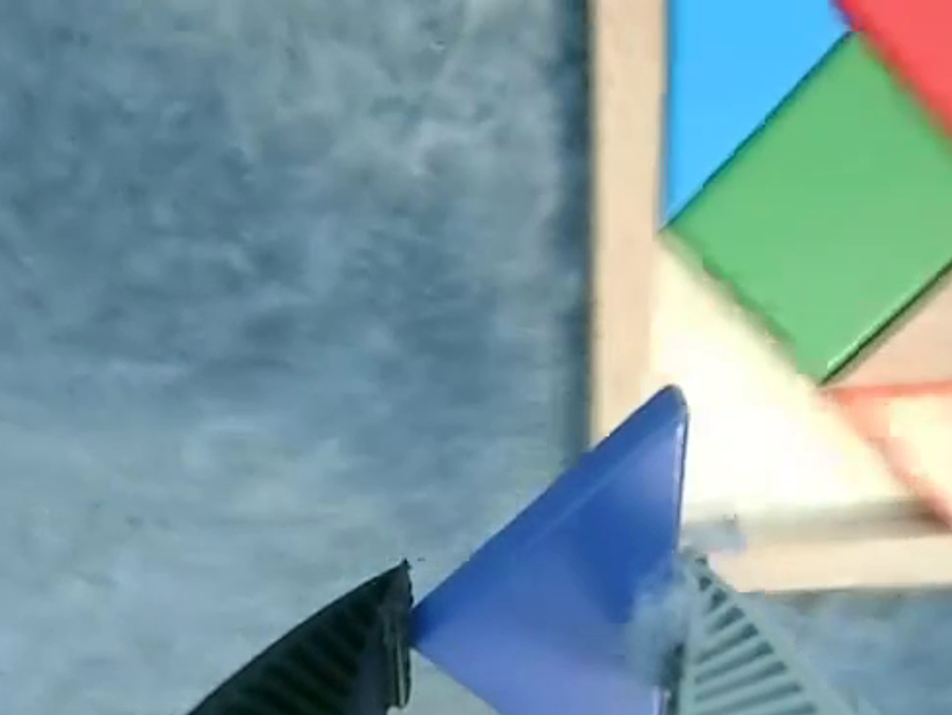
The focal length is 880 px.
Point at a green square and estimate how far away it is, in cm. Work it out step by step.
Position in the image: (849, 203)
Endpoints: (761, 130), (916, 294)
Span in pixels = √((916 − 761)² + (294 − 130)²) = 226 px
Actual span ≈ 3.5 cm
Distance from the camera = focal length × actual span / span in pixels = 880 × 3.5 / 226 = 13.6 cm
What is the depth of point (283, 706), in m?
0.099
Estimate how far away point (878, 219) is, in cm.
13.0
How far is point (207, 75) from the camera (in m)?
0.136
